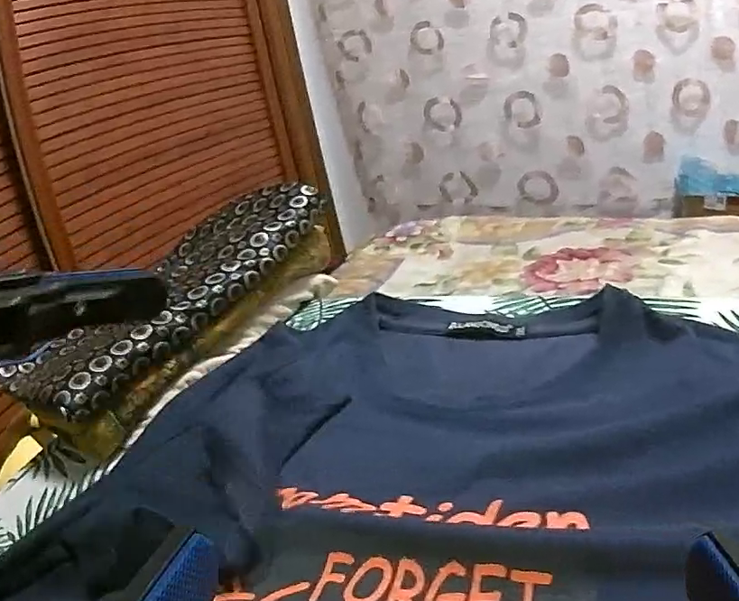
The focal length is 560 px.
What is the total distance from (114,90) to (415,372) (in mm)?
898

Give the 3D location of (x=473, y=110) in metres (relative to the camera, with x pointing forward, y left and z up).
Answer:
(2.077, -0.379, 0.746)

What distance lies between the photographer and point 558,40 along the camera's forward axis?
1.809 metres

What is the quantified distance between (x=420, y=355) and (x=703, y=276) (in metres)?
0.858

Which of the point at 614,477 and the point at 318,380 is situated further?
the point at 318,380

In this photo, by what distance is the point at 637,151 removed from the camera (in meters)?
1.846

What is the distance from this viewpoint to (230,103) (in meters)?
1.240

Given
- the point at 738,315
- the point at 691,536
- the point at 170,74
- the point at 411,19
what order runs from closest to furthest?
the point at 691,536
the point at 738,315
the point at 170,74
the point at 411,19

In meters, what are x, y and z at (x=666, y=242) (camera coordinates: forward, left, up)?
(1.183, -0.684, 0.154)

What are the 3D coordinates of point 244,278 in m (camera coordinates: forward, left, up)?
(0.468, 0.106, 0.020)

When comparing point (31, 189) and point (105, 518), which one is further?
point (31, 189)

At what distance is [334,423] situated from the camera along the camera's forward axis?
35.9cm

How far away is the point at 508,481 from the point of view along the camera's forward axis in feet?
0.882

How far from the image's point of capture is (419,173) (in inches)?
90.62

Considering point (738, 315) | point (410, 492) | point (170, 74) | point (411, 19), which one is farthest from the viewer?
point (411, 19)

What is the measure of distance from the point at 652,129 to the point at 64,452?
6.618 feet

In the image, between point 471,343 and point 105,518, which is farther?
point 471,343

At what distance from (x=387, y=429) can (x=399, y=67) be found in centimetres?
206.6

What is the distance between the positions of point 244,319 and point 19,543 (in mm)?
257

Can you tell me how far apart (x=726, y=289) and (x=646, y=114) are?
111.2 cm

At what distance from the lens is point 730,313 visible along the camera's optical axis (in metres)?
0.352

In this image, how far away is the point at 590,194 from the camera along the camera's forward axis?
6.538 feet

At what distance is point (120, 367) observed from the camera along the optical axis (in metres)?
0.373
